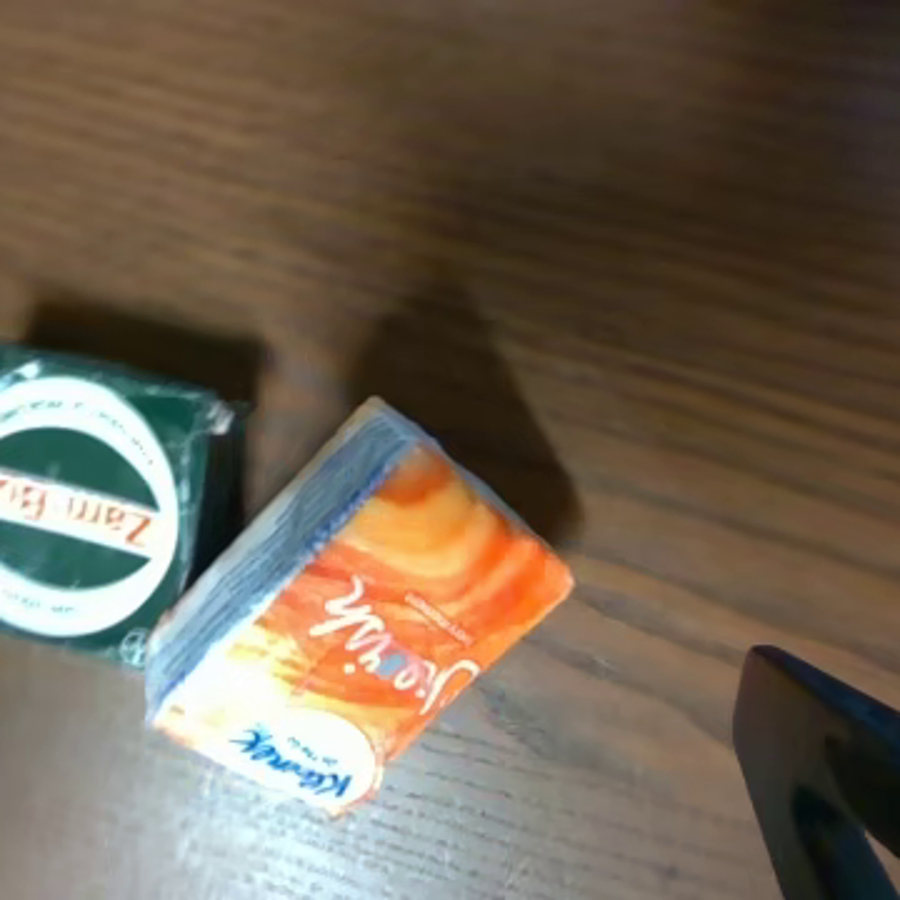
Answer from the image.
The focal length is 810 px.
### If the photo were flipped horizontally, which side would the dark green Zam-Buk box seen at <81, 446> be on, right or left?
Right

### Starting from the middle of the photo, should the arm slide left or right to avoid the dark green Zam-Buk box seen at <81, 446>?
Right

